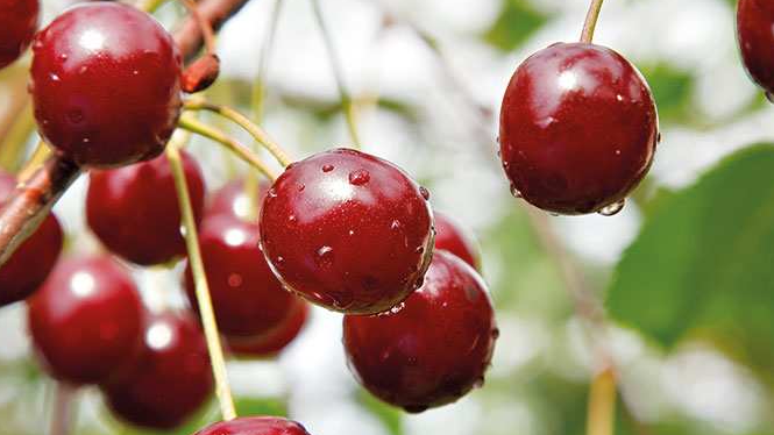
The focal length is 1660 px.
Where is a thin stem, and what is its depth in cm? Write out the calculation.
Pixel: (201, 284)
Edge pixels: (171, 140), (227, 419)
Apparent size = √((227 - 171)² + (419 - 140)²) = 285 px
Actual size ≈ 3.5 cm
Distance = focal length · actual size / apparent size = 1660 · 3.5 / 285 = 20.4 cm
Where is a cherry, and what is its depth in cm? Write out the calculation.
Pixel: (348, 232)
Edge pixels: (264, 197), (427, 262)
Apparent size = √((427 - 264)² + (262 - 197)²) = 175 px
Actual size ≈ 1.9 cm
Distance = focal length · actual size / apparent size = 1660 · 1.9 / 175 = 18.0 cm
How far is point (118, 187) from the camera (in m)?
0.234
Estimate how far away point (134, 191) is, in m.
0.233
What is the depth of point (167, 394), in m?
0.270
